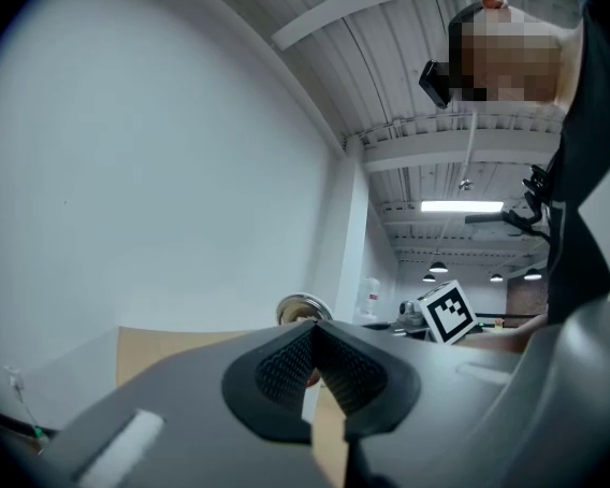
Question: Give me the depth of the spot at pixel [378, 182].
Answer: approximately 235.0 centimetres

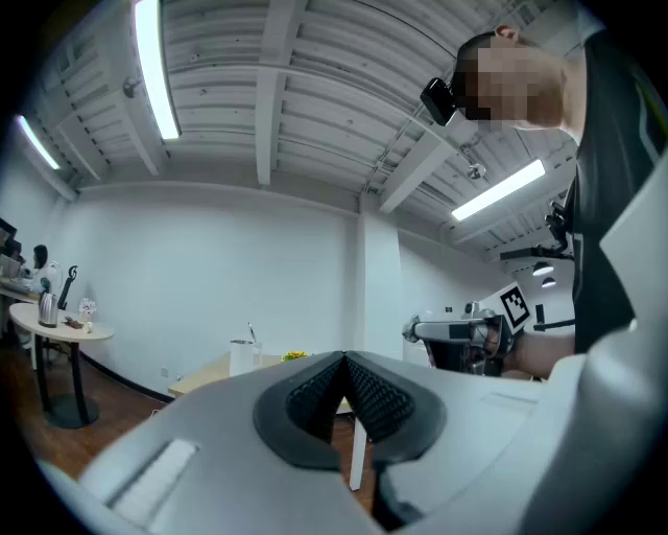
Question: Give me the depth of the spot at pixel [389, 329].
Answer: approximately 152.0 centimetres

